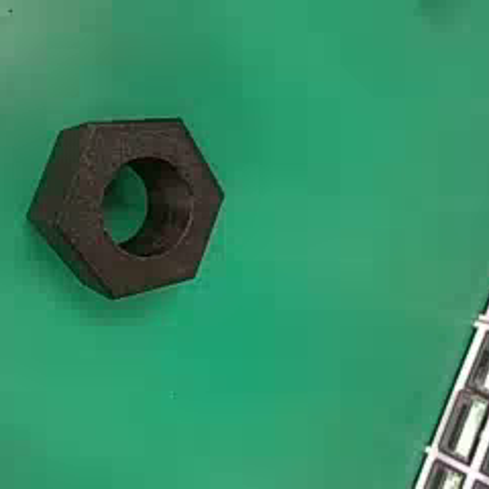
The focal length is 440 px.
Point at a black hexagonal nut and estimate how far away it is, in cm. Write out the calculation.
Position in the image: (145, 263)
Edge pixels: (95, 288), (158, 120)
Size in pixels = sqrt((158 - 95)^2 + (288 - 120)^2) = 179 px
True size ≈ 8.8 cm
Depth = focal length * true size / size in pixels = 440 * 8.8 / 179 = 21.6 cm
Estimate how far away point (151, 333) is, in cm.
29.0
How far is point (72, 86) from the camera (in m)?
0.243
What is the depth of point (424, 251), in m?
0.454
